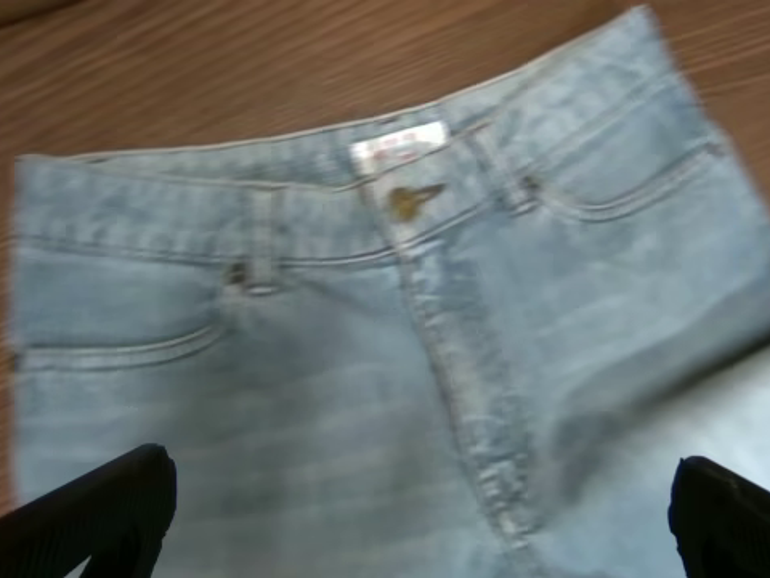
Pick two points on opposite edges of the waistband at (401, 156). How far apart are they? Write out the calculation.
Real size ≈ 32.7 cm
Opposite edges: (48, 243), (634, 100)
Size in the image = √((634 - 48)² + (243 - 100)²) = 603 px
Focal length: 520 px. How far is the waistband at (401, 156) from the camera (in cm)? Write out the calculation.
Distance = focal length · real size / size in the image = 520 · 32.7 / 603 = 28.2 cm
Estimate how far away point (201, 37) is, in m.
0.273
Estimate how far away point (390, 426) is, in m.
0.278
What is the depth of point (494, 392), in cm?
28.7
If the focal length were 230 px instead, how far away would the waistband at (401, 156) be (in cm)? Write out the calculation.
Distance = focal length · real size / size in the image = 230 · 32.7 / 603 = 12.5 cm
